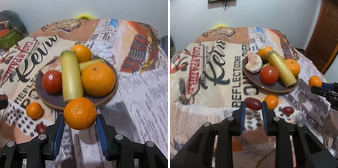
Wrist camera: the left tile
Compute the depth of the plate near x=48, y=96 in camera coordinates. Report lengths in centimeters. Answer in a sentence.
The distance from the camera to the plate near x=48, y=96 is 21.2 cm.
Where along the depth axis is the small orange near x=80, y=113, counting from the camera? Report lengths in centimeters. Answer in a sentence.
From the lens, the small orange near x=80, y=113 is about 9.8 cm away.
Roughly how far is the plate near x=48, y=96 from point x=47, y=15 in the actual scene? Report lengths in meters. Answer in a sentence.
Measured in 3D, the distance from the plate near x=48, y=96 to point x=47, y=15 is 1.385 m.
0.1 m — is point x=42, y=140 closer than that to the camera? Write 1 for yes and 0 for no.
1
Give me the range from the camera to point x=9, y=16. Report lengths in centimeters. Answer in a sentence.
The estimated depth of point x=9, y=16 from the camera is 98.5 cm.
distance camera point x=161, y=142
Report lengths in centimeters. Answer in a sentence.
From the viewpoint of this photo, point x=161, y=142 is 12.7 cm away.
